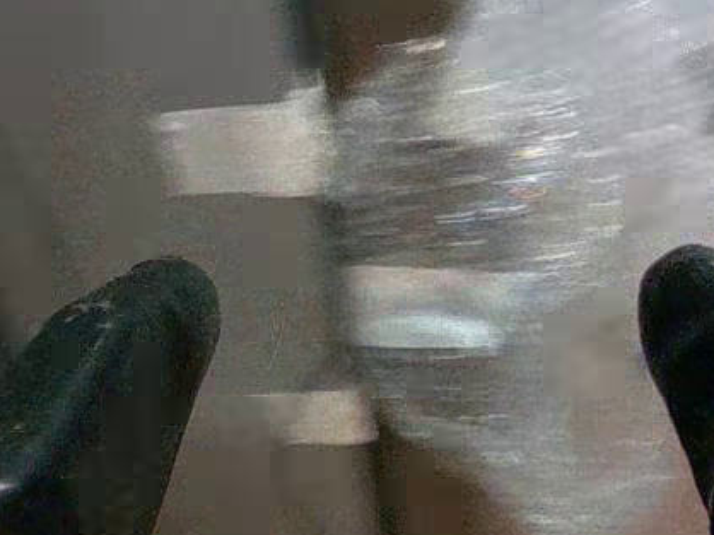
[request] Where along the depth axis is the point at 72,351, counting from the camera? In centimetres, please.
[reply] 7
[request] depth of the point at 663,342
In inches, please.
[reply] 4
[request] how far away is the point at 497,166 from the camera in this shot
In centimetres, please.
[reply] 24
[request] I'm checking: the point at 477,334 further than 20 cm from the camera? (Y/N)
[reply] Y
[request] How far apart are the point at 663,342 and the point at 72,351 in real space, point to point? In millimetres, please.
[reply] 73
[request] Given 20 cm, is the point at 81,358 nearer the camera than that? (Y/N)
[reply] Y
